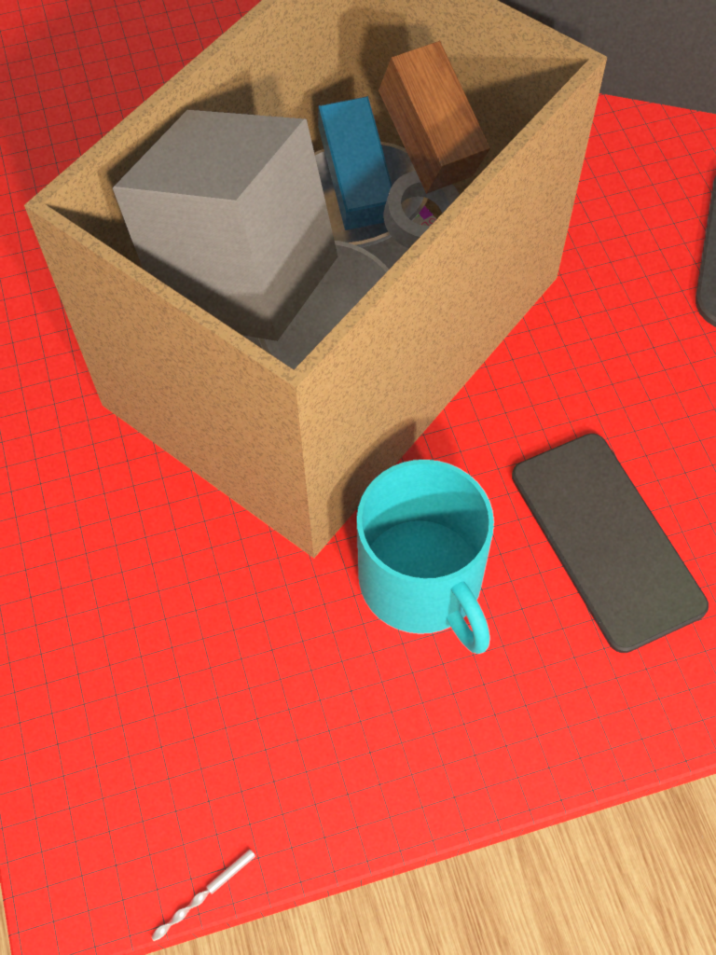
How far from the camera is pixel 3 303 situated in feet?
2.979

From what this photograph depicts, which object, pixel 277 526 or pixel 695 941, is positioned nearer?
pixel 277 526

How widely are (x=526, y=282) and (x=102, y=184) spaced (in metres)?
0.313

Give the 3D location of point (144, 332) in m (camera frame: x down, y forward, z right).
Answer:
(-0.086, 0.696, -0.126)

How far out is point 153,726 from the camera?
2.471 ft

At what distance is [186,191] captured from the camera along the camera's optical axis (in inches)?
25.72

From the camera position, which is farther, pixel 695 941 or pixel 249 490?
pixel 695 941

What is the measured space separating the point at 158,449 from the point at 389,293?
0.271m

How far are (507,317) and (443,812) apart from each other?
1.170 ft

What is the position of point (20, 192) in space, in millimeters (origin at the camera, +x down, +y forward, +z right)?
(-232, 959, -275)

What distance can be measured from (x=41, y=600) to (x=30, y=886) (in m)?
0.185

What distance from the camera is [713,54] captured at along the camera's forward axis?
773mm

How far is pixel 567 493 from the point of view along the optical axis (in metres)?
0.818

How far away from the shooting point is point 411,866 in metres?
0.725

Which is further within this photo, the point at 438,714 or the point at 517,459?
the point at 517,459

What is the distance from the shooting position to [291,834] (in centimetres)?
72.1

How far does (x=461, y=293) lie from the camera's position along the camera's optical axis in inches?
29.31
